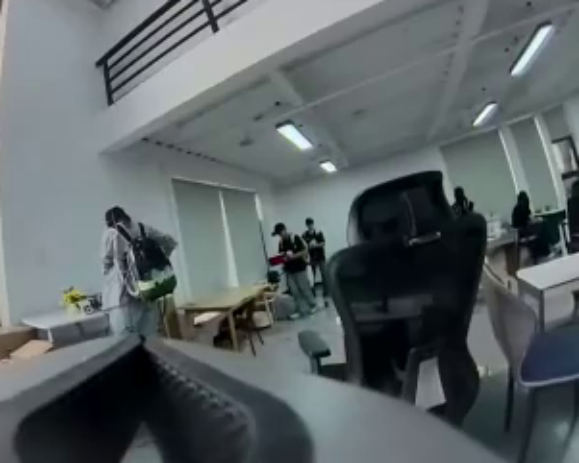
What depth does the camera see the spot at pixel (64, 100) at? I'd say 7 feet.
From the camera's point of view, which is nearer: the spot at pixel (22, 325) or the spot at pixel (124, 179)? The nearer one is the spot at pixel (22, 325).
I'm trying to figure out if the spot at pixel (366, 6) or the spot at pixel (168, 8) is closer to the camera. Which? The spot at pixel (366, 6), I think.
i need the depth for the spot at pixel (251, 229) The camera is 18 feet from the spot at pixel (251, 229).
So how far away from us is the spot at pixel (376, 110) in this picture? It's roughly 14 feet from the lens.
